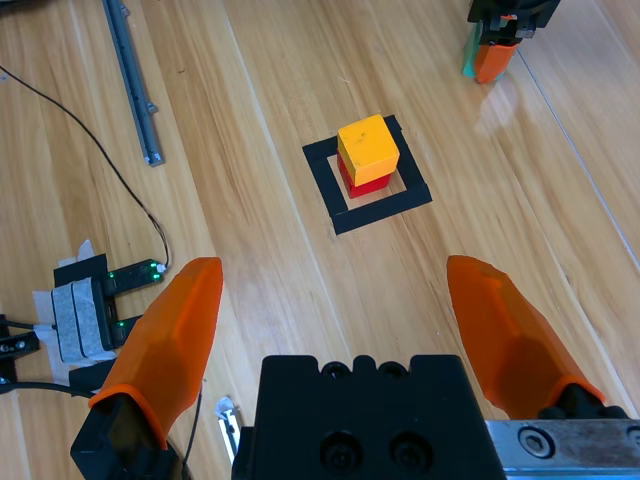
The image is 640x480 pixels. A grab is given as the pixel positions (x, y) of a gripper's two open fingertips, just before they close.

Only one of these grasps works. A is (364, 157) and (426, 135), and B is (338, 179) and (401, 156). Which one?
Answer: B

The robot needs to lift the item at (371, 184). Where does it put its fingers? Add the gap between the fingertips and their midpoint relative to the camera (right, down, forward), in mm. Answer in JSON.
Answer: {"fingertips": [[331, 174], [398, 138]], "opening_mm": 70, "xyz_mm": [41, -83, 352]}

